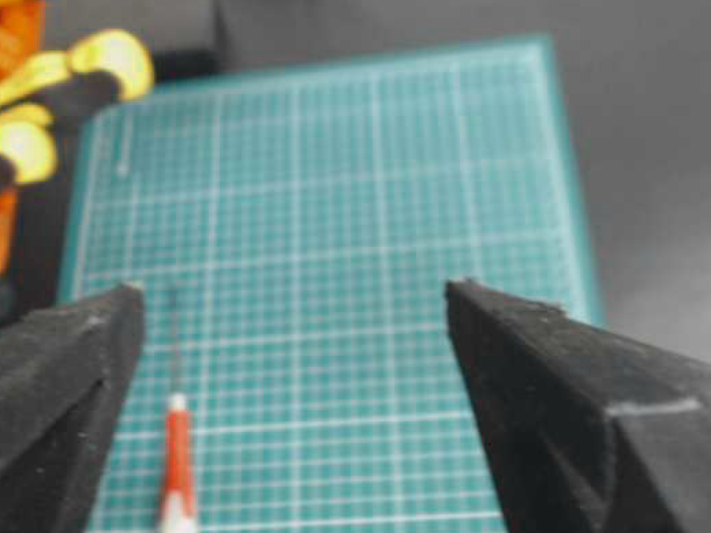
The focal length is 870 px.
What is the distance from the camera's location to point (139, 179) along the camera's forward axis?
518mm

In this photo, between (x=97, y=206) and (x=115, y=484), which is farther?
(x=97, y=206)

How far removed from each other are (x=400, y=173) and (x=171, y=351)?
16.4 centimetres

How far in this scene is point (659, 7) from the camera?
0.541 meters

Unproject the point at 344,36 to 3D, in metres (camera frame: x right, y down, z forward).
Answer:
(-0.007, -0.148, 0.558)

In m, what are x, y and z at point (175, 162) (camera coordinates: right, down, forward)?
(-0.109, -0.063, 0.521)

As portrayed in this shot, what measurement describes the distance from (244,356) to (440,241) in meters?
0.122

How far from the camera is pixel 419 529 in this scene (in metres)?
0.402

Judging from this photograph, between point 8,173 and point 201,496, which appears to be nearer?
point 8,173

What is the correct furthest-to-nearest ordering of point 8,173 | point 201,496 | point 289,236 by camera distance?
point 289,236
point 201,496
point 8,173

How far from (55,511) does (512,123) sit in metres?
0.428

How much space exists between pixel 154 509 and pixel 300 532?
7.3cm

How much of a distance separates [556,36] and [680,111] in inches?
3.52

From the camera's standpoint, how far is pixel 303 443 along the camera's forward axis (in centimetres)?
42.7

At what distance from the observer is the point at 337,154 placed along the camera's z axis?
0.511 metres

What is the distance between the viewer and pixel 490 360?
12.6cm

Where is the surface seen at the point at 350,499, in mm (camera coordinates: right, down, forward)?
(-3, 110, 411)

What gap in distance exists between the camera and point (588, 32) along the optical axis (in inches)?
21.18

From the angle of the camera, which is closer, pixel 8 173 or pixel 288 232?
pixel 8 173

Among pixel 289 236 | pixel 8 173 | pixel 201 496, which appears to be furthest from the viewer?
pixel 289 236

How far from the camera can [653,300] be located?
17.55 inches

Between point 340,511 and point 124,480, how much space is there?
0.109 metres

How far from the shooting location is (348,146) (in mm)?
514
